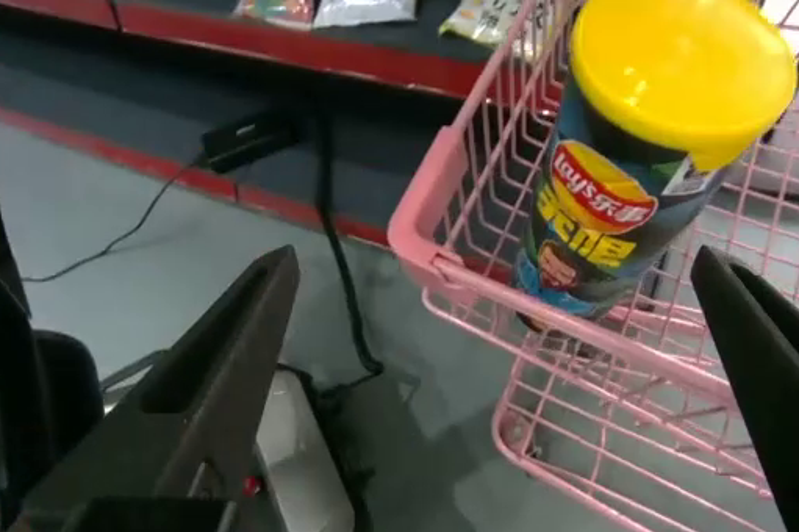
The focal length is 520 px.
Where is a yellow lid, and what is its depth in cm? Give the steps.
Location: (682, 63)
Endpoints: (577, 85), (795, 85)
Size in pixels = 795 - 577 = 218 px
Physical size ≈ 6.5 cm
Depth = focal length * physical size / size in pixels = 520 * 6.5 / 218 = 15.5 cm
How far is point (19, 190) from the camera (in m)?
1.347
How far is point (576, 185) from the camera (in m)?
0.193
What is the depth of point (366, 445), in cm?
93.1
